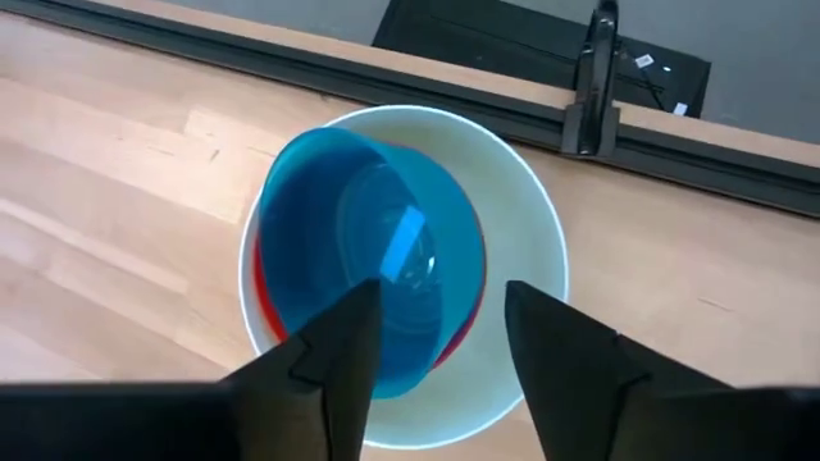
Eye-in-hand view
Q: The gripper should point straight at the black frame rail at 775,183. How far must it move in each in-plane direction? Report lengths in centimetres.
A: Right by 16.1 cm, then up by 0.8 cm.
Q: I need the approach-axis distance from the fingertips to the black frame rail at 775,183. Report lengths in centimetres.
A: 9.2 cm.
